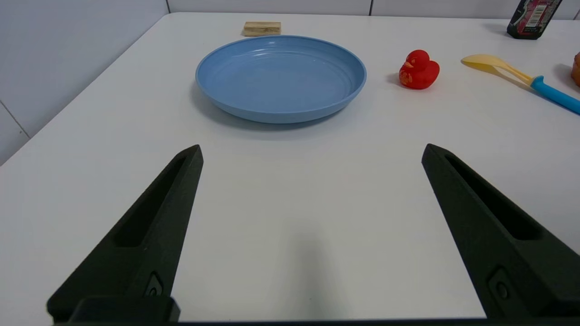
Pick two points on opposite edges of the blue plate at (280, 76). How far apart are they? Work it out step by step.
True size ≈ 19.2 cm
Opposite edges: (195, 79), (366, 79)
Size in the image = 366 − 195 = 171 px
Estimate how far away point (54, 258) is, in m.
0.19
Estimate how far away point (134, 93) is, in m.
0.36
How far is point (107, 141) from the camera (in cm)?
28.8
